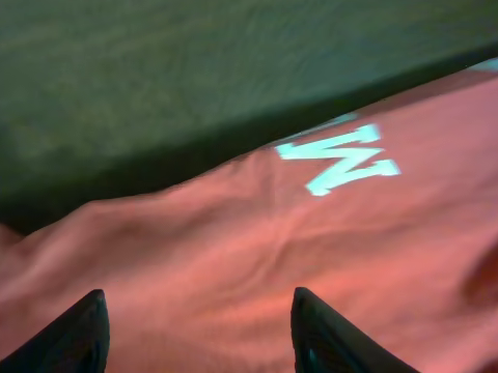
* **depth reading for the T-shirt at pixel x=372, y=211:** 152 millimetres
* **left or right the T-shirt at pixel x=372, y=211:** right
